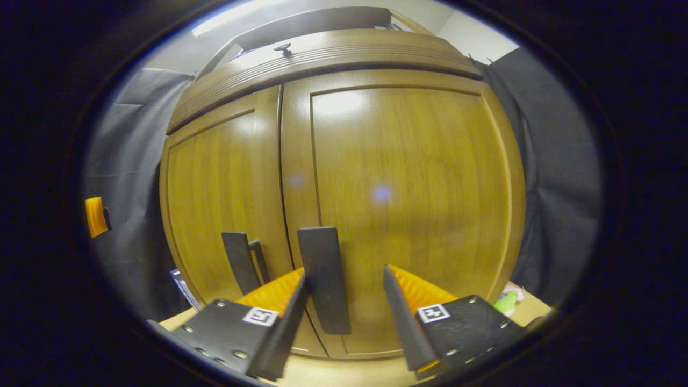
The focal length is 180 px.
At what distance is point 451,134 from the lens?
0.14m

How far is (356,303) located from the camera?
0.513 ft

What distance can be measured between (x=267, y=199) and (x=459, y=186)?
189 mm

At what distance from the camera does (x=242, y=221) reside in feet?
0.54

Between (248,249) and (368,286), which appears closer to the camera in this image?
(248,249)

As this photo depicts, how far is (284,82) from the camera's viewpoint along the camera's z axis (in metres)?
0.15

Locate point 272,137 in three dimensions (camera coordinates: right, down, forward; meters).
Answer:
(-0.074, -0.070, 0.155)

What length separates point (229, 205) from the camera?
0.540ft

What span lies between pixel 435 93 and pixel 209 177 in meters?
0.29

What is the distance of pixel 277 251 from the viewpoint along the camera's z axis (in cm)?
15.8

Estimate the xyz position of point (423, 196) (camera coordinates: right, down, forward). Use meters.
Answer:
(0.072, -0.001, 0.146)

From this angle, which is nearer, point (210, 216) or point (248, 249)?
point (248, 249)

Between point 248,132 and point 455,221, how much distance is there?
0.794 feet

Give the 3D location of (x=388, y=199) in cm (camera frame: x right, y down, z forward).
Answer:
(3.9, 0.1, 14.9)

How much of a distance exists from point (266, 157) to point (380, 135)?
0.11m

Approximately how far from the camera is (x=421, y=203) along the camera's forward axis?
0.15 m

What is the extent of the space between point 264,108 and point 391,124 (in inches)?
5.51

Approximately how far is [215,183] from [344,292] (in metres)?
0.20

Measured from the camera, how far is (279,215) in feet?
0.52

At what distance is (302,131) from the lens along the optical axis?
15.3 centimetres
